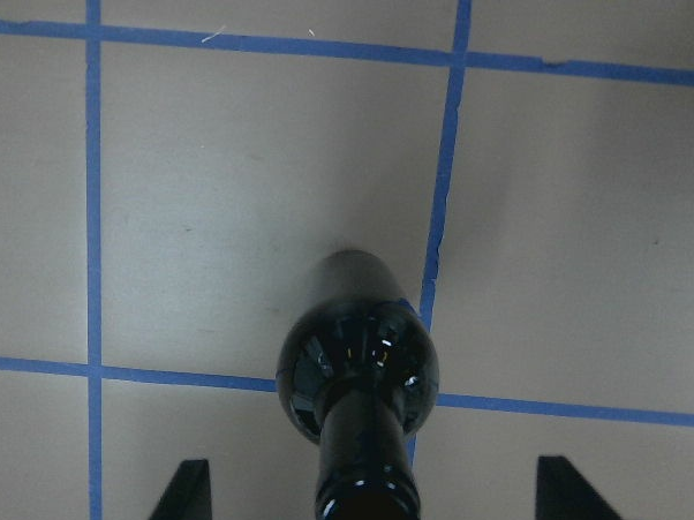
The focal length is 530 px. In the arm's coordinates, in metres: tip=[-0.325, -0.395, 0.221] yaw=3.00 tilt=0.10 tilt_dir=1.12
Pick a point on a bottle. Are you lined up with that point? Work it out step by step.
Bottle: at (356, 375)
Going straight down, the gripper lands at: (369, 469)
Error right in the picture ≈ -0.004 m
Error up in the picture ≈ 0.011 m
Picture right, in the arm's axes = (cos(yaw), sin(yaw)) = (cos(3.00), sin(3.00)) = (-0.990, 0.141)
Picture up, in the arm's axes = (-sin(yaw), cos(yaw)) = (-0.141, -0.990)
Move = error right * picture right + error up * picture up = -0.004 * (-0.990, 0.141) + 0.011 * (-0.141, -0.990) = (0.002, -0.011) m
Target = tip + move = (-0.325, -0.395) + (0.002, -0.011) = (-0.323, -0.406) m
Length of the move = sqrt(0.002^2 + (-0.011)^2) = 0.011 m
Lined up (within 0.02 m)? 0.011 < 0.02, so yes
